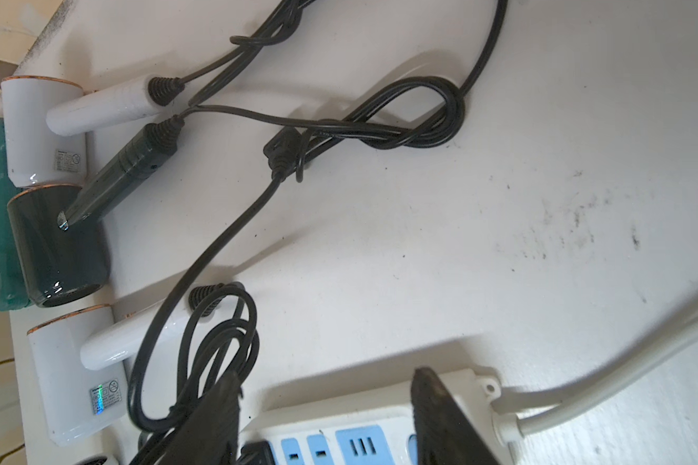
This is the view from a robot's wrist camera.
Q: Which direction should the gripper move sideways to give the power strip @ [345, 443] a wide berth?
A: Left.
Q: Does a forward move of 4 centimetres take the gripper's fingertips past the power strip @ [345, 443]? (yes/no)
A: No.
